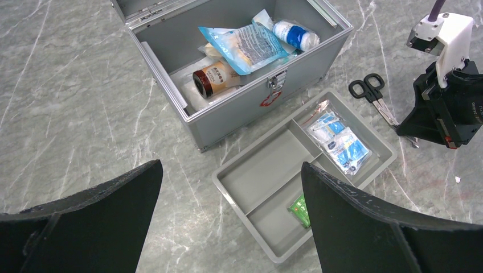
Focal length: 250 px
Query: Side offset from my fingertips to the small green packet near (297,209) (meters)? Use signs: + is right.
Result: +0.083
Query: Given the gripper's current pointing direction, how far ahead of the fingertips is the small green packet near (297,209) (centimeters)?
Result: 5.7
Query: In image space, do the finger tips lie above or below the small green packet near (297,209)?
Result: above
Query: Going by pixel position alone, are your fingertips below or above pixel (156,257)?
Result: above
